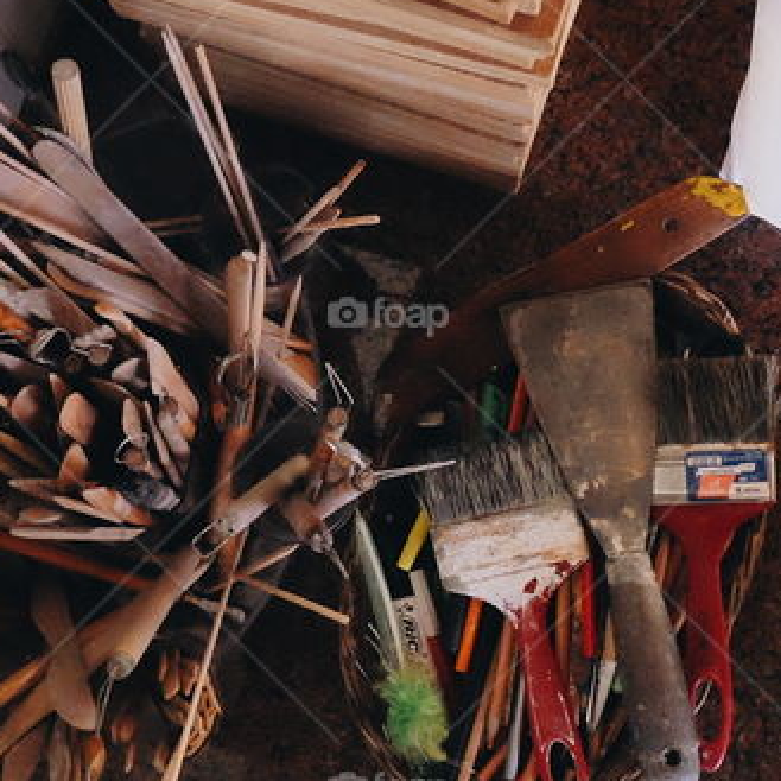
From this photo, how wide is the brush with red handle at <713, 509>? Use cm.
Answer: 4.4
